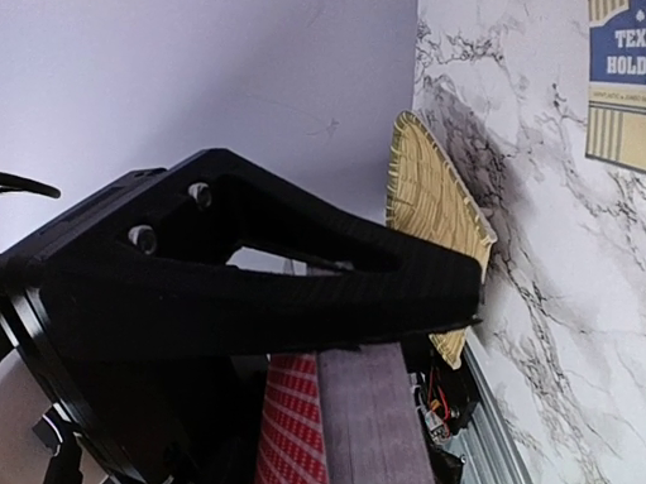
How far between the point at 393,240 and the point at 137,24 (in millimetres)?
458

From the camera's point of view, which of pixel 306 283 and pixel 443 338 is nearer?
pixel 306 283

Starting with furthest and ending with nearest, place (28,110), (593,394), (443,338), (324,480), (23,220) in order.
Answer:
1. (23,220)
2. (28,110)
3. (443,338)
4. (593,394)
5. (324,480)

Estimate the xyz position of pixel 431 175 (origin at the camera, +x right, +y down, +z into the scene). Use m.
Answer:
(0.087, -0.054, 0.340)

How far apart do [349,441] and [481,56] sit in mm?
298

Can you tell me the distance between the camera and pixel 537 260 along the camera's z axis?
0.805 ft

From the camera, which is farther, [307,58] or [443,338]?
[307,58]

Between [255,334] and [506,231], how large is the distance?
24.7 cm

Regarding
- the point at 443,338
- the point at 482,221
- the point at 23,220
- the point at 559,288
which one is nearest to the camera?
the point at 559,288

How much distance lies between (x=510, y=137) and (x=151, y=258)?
253 mm

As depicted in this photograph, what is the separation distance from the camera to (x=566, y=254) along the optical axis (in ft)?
0.704

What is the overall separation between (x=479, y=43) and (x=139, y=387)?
309 mm

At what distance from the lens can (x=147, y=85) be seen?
46.0cm

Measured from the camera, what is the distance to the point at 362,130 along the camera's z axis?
522mm

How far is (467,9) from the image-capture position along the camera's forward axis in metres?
0.296

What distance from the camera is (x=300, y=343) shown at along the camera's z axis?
3.14 inches

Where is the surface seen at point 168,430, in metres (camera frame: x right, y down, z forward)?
(-0.040, 0.049, 0.101)

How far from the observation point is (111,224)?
88 mm

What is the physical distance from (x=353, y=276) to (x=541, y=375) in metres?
0.212

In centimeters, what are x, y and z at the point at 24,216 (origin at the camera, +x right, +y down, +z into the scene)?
(-43.9, -3.6, 53.8)

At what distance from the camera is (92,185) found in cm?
52.3

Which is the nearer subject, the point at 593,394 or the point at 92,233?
the point at 92,233

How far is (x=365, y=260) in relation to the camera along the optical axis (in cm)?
10.1
